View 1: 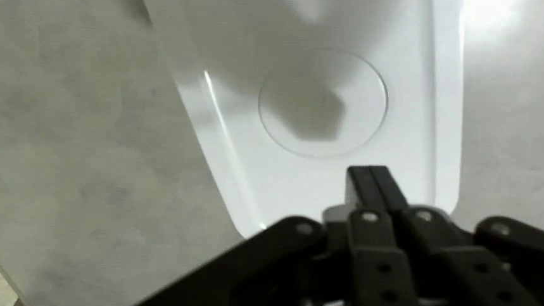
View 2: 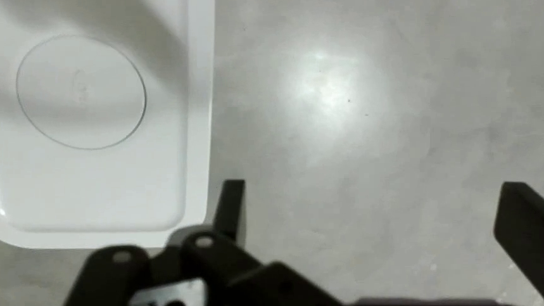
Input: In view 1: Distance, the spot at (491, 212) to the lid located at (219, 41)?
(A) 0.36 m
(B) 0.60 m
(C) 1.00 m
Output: (A) 0.36 m
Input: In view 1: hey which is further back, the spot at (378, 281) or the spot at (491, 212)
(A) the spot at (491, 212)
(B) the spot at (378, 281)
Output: (A) the spot at (491, 212)
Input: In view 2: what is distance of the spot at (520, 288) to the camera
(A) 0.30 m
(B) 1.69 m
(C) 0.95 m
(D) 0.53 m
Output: (D) 0.53 m
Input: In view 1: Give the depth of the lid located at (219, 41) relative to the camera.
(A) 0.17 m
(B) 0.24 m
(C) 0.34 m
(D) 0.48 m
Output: (A) 0.17 m
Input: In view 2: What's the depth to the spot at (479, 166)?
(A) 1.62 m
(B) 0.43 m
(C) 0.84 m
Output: (B) 0.43 m
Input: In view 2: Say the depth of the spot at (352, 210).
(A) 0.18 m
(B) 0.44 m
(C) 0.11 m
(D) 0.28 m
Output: (B) 0.44 m
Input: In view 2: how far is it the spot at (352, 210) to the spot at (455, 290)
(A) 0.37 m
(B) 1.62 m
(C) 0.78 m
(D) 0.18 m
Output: (D) 0.18 m
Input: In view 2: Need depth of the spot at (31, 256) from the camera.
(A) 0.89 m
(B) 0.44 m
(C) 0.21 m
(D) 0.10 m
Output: (B) 0.44 m
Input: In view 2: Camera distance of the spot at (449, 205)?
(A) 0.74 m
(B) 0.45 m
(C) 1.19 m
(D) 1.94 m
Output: (B) 0.45 m
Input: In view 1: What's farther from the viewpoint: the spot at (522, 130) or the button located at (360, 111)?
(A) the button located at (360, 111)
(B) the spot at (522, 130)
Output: (B) the spot at (522, 130)
